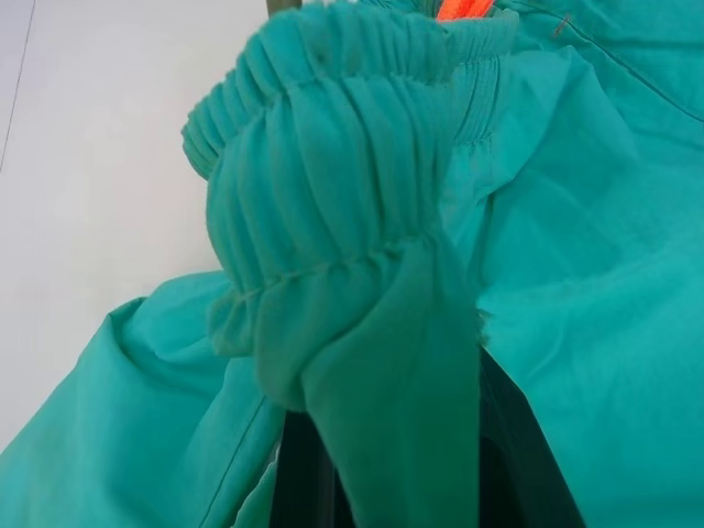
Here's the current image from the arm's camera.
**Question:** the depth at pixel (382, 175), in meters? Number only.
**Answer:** 0.060

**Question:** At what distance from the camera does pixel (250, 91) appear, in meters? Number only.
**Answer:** 0.063

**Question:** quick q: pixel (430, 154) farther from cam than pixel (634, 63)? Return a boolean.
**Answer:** false

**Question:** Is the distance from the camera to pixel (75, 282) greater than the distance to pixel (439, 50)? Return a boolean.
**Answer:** true

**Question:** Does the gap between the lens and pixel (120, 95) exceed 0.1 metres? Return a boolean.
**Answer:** true

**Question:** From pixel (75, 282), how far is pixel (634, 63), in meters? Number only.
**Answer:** 0.252

